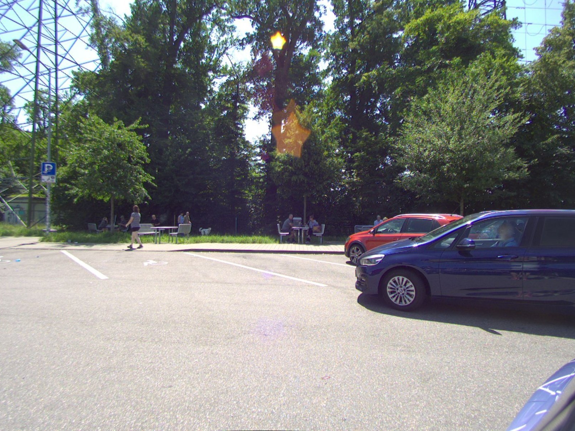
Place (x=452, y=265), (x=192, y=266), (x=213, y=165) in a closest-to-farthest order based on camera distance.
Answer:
(x=452, y=265), (x=192, y=266), (x=213, y=165)

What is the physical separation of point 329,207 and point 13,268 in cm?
2091

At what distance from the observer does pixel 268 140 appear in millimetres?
29480

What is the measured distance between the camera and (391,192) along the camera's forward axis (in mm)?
24789

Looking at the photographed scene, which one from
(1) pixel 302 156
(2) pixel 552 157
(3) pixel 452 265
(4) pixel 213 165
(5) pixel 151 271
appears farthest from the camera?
(4) pixel 213 165

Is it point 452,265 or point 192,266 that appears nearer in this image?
point 452,265

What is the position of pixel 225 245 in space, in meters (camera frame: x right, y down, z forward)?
(-2.55, 1.15, 14.39)

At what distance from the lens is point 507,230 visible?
5.61 meters

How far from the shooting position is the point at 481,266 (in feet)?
17.3

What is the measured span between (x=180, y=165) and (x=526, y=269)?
24.4 meters

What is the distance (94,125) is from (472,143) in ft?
58.6

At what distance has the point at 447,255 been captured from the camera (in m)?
5.46

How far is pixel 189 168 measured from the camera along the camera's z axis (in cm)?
2696

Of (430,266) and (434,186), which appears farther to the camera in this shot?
(434,186)

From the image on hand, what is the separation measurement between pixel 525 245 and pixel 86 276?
8242 millimetres

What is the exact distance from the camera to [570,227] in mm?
5241

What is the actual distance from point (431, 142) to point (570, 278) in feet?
42.7

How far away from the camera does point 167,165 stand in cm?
2492

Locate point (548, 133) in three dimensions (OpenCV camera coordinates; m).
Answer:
(15.19, -4.62, 21.81)

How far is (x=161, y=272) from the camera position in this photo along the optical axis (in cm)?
850

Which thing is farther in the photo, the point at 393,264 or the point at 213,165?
the point at 213,165

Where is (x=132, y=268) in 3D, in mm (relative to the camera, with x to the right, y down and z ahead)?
(-4011, 1326, 8975)

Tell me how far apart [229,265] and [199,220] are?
18349 mm
